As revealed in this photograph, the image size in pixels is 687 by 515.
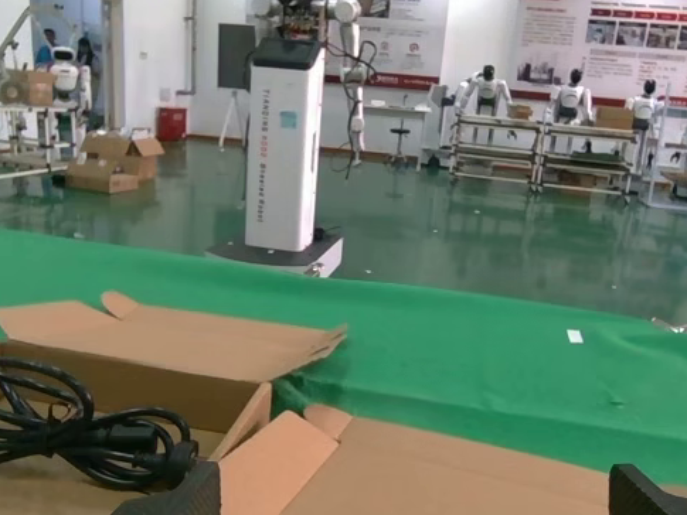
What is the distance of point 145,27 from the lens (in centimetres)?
635.7

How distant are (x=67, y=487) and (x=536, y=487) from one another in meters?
0.337

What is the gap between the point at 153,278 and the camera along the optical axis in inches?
32.00

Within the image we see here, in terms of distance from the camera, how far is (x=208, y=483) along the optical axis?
0.142m

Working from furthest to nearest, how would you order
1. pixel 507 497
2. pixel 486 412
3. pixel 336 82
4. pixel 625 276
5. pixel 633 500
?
pixel 336 82 > pixel 625 276 > pixel 486 412 > pixel 507 497 > pixel 633 500

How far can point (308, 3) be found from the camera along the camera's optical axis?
2502 millimetres

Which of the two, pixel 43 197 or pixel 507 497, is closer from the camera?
pixel 507 497

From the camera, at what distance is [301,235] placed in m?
2.674

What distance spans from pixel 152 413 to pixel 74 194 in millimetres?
4698

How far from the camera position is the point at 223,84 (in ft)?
21.841

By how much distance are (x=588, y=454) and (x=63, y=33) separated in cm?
640.6

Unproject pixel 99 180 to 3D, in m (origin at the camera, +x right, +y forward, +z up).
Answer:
(-2.053, 4.771, 0.655)

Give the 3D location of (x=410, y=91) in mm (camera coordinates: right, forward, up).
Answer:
(778, 6387, 1937)

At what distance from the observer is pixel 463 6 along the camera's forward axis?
606.5 cm

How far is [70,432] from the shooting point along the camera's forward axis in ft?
1.292

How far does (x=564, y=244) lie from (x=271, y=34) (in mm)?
2638

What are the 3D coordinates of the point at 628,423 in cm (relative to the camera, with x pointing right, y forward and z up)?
(26.8, 50.8, -15.7)

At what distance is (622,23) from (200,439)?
21.832ft

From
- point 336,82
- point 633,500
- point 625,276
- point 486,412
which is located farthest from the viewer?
point 336,82

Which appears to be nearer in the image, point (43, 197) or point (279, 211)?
point (279, 211)

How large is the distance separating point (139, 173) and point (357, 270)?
2769mm

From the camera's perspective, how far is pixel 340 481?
0.394 m

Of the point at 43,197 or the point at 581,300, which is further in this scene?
the point at 43,197
